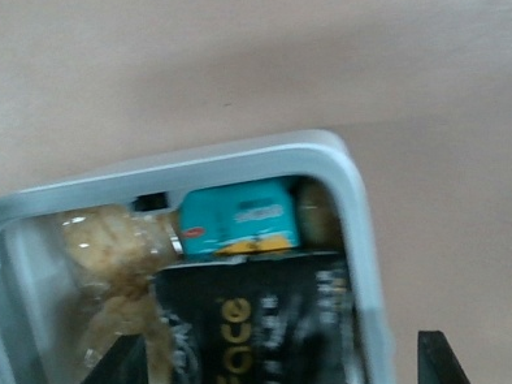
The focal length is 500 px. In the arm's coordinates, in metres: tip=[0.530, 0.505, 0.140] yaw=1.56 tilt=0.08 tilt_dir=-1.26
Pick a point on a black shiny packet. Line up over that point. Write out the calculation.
Black shiny packet: at (255, 336)
Spot straight below the gripper: (291, 314)
Offset right in the image ≈ -0.014 m
Offset up in the image ≈ -0.009 m
Image right, in the arm's axes = (cos(yaw), sin(yaw)) = (cos(1.56), sin(1.56)) = (0.011, 1.000)
Image up, in the arm's axes = (-sin(yaw), cos(yaw)) = (-1.000, 0.011)
Move = offset right × image right + offset up × image up = -0.014 × (0.011, 1.000) + (-0.009) × (-1.000, 0.011) = (0.009, -0.014) m
Target = tip + move = (0.530, 0.505) + (0.009, -0.014) = (0.539, 0.491) m
Length of the move = √(0.009² + (-0.014)²) = 0.017 m
Lined up before moving (within 0.02 m)? 0.017 < 0.02, so yes
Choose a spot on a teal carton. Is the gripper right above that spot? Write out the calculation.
Teal carton: at (238, 219)
Spot straight below the gripper: (291, 314)
Offset right in the image ≈ -0.024 m
Offset up in the image ≈ 0.030 m
Image right, in the arm's axes = (cos(yaw), sin(yaw)) = (cos(1.56), sin(1.56)) = (0.011, 1.000)
Image up, in the arm's axes = (-sin(yaw), cos(yaw)) = (-1.000, 0.011)
Move = offset right × image right + offset up × image up = -0.024 × (0.011, 1.000) + 0.030 × (-1.000, 0.011) = (-0.030, -0.024) m
Target = tip + move = (0.530, 0.505) + (-0.030, -0.024) = (0.500, 0.481) m
Length of the move = √((-0.030)² + (-0.024)²) = 0.038 m
Lined up (within 0.02 m)? 0.038 ≥ 0.02, so no
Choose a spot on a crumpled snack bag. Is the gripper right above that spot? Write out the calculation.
Crumpled snack bag: at (112, 270)
Spot straight below the gripper: (291, 314)
Offset right in the image ≈ -0.083 m
Offset up in the image ≈ 0.004 m
Image right, in the arm's axes = (cos(yaw), sin(yaw)) = (cos(1.56), sin(1.56)) = (0.011, 1.000)
Image up, in the arm's axes = (-sin(yaw), cos(yaw)) = (-1.000, 0.011)
Move = offset right × image right + offset up × image up = -0.083 × (0.011, 1.000) + 0.004 × (-1.000, 0.011) = (-0.005, -0.083) m
Target = tip + move = (0.530, 0.505) + (-0.005, -0.083) = (0.525, 0.422) m
Length of the move = √((-0.005)² + (-0.083)²) = 0.083 m
Lined up (within 0.02 m)? 0.083 ≥ 0.02, so no
